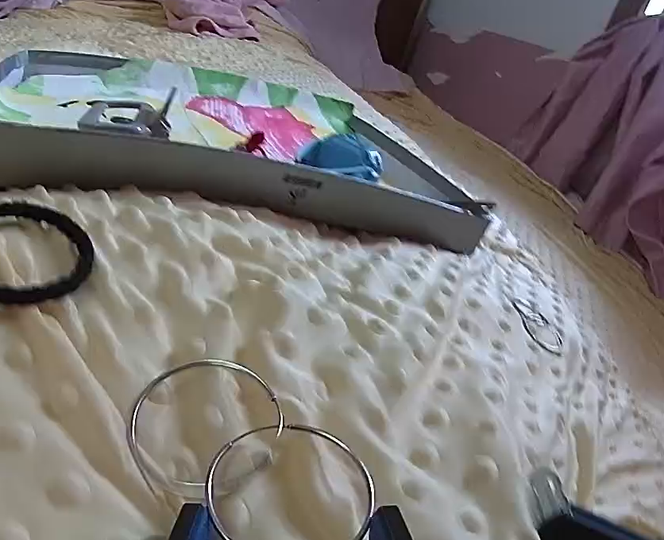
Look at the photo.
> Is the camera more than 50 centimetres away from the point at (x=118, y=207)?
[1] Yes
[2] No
[2] No
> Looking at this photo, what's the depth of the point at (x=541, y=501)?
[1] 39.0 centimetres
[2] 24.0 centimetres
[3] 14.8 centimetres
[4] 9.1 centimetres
[3] 14.8 centimetres
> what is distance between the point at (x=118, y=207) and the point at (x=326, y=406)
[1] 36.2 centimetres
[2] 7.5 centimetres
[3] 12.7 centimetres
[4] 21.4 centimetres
[3] 12.7 centimetres
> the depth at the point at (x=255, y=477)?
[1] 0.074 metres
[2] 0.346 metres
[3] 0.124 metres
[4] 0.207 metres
[3] 0.124 metres
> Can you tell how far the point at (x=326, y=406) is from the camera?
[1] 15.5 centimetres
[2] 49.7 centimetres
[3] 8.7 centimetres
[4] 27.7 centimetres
[1] 15.5 centimetres
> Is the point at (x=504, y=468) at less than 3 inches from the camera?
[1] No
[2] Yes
[1] No
